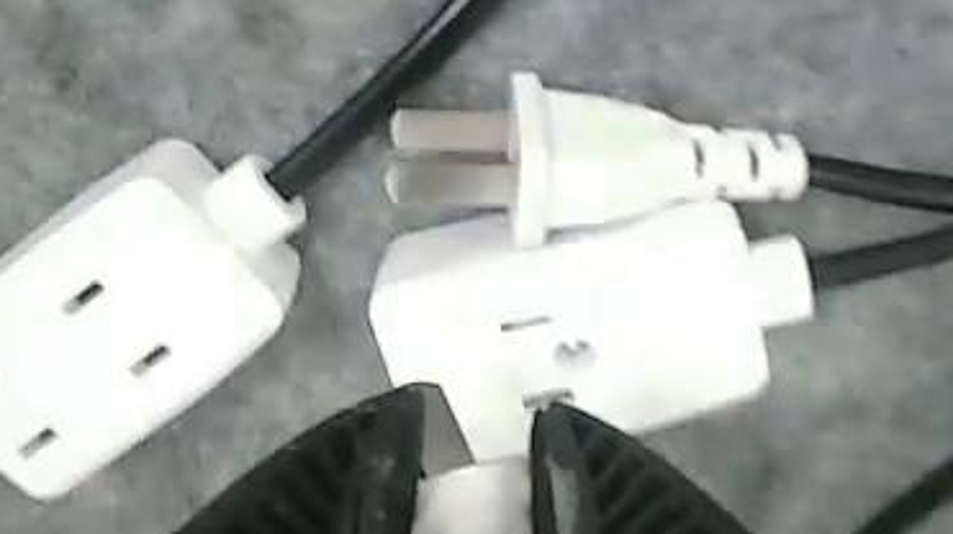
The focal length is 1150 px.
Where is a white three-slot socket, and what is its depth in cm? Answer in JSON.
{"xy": [98, 306], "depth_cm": 14.9}
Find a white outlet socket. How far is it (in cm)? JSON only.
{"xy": [574, 324], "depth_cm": 15.1}
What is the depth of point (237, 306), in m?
0.15
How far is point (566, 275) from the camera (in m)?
0.15
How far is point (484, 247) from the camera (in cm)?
15.1
